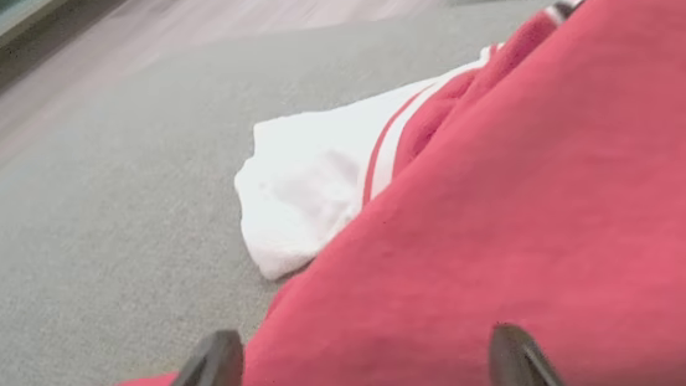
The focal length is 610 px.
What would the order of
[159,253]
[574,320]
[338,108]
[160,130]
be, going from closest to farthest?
[574,320] < [159,253] < [338,108] < [160,130]

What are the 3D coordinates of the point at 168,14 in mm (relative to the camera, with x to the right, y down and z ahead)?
(-558, -561, 2090)

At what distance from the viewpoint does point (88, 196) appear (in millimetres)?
353

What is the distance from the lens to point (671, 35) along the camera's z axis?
162 mm

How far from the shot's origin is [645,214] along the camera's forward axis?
13.9 cm

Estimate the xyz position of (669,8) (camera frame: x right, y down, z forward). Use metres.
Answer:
(0.085, -0.047, 0.165)

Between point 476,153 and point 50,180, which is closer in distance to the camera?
point 476,153

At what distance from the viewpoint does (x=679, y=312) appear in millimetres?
122

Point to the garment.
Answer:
(655,176)

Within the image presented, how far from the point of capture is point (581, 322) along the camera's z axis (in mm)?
126

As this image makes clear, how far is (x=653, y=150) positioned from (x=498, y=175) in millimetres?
39

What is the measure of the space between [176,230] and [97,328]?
0.188 feet

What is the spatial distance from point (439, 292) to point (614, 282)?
1.50 inches

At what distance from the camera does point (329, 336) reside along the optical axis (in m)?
0.131

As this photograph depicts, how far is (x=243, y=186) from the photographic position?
0.263 metres

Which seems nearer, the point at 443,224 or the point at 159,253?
the point at 443,224

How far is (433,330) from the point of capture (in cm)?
13.0

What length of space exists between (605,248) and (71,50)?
2295 mm
